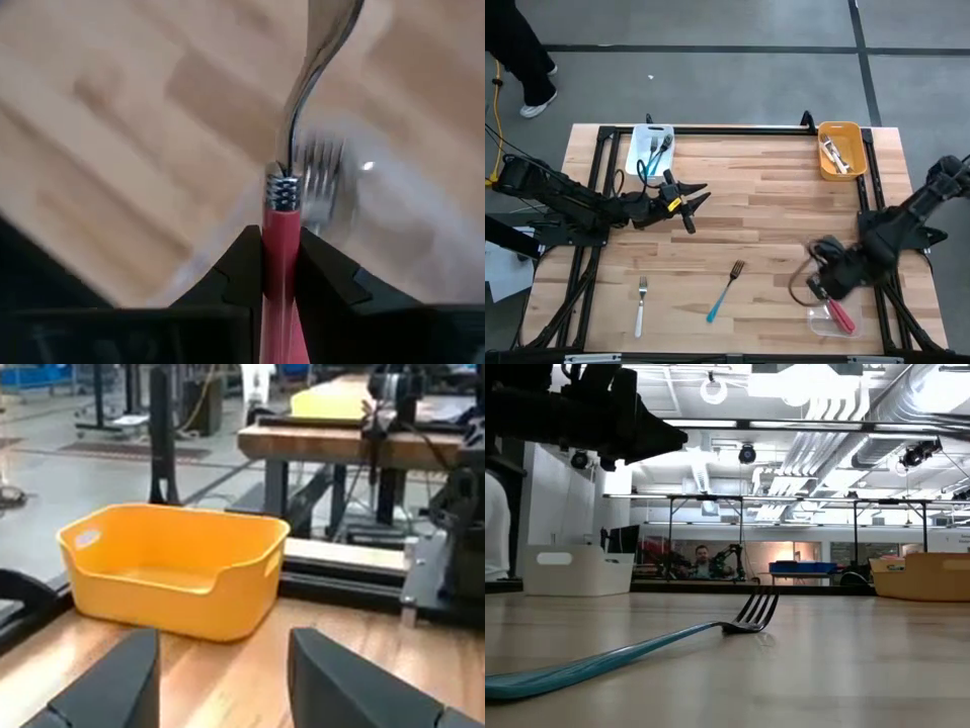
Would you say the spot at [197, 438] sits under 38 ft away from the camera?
yes
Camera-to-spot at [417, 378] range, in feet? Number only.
5.2
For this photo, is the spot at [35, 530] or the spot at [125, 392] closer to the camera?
spot at [35, 530]
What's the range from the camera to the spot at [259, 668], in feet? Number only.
1.7
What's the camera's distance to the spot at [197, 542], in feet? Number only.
2.2
